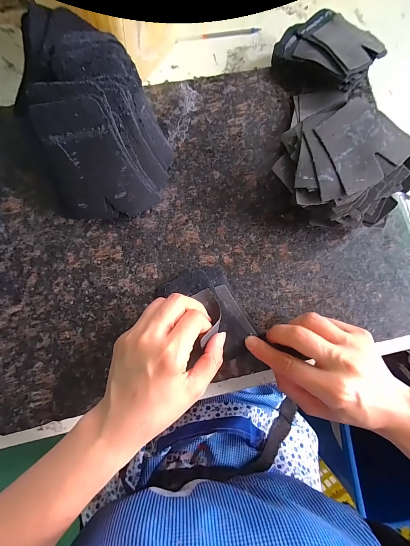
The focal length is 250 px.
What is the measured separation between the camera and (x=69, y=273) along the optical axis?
0.28 metres

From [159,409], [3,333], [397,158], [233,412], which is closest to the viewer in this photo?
[159,409]

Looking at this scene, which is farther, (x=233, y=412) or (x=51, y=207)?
(x=233, y=412)

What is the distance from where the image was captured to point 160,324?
0.722ft

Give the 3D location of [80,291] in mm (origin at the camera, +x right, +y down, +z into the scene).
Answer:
(-137, 20, 278)

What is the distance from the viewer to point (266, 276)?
29.4cm

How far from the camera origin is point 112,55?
0.683 ft

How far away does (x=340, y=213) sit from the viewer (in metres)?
0.25

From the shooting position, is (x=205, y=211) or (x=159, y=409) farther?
(x=205, y=211)

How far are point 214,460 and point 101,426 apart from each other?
0.18 metres

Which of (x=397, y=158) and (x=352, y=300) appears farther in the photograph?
(x=352, y=300)

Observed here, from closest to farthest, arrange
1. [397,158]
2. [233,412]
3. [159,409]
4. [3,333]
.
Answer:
[159,409], [397,158], [3,333], [233,412]

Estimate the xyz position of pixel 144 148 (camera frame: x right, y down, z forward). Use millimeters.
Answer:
(-60, -123, 252)

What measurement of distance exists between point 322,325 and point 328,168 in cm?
14.4

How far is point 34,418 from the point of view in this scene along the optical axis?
0.849 feet

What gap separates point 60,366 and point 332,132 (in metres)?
0.35

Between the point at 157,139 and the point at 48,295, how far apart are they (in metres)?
0.20

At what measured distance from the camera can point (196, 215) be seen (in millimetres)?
297

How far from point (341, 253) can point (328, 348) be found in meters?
0.13

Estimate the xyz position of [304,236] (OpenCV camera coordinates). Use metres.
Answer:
(0.117, -0.043, 0.302)

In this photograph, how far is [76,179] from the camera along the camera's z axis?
0.24m

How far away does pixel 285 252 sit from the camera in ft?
0.98

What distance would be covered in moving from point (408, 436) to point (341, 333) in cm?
10.7
